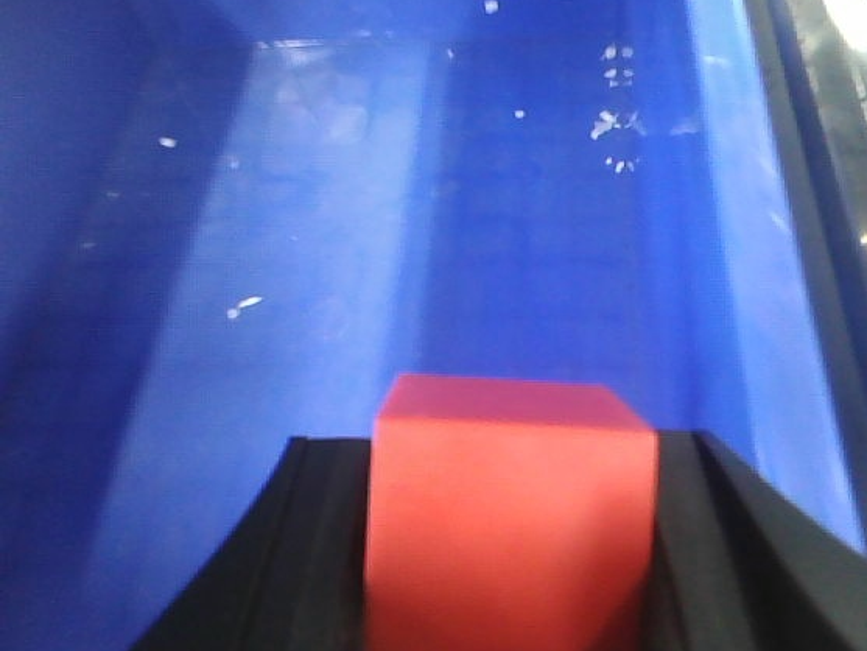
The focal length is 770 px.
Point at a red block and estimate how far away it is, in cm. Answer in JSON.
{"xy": [514, 489], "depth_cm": 9.1}
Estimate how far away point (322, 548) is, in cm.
8.7
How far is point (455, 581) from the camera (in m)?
0.09
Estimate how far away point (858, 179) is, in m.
0.41
